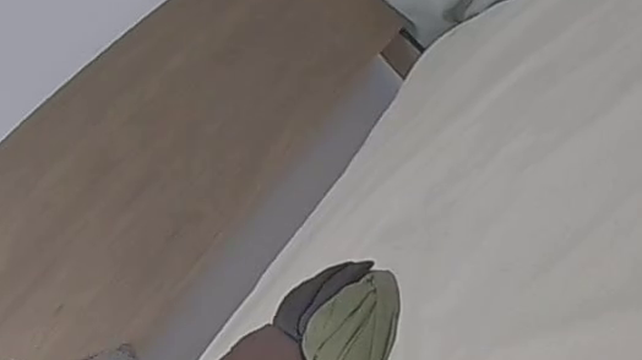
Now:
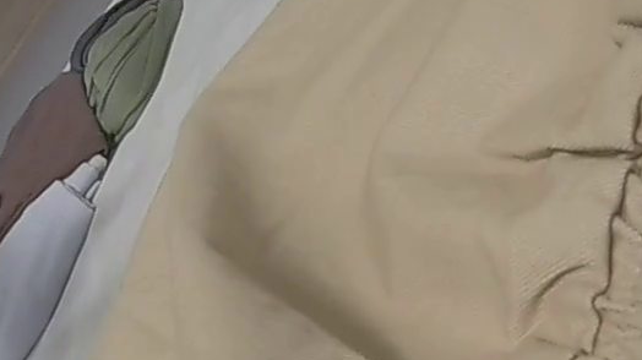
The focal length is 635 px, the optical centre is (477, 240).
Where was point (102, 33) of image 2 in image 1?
[319, 306]
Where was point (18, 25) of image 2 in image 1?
[202, 241]
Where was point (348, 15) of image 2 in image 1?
out of view
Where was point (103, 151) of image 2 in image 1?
out of view
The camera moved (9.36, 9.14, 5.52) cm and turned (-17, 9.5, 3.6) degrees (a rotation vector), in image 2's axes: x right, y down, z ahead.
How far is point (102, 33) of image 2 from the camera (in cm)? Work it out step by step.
Match in image 1: (319, 306)
Lens distortion: too large to triangulate
Depth ≈ 53.2 cm
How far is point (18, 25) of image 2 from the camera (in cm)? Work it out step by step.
Match in image 1: (202, 241)
Lens distortion: too large to triangulate
Depth ≈ 86.0 cm
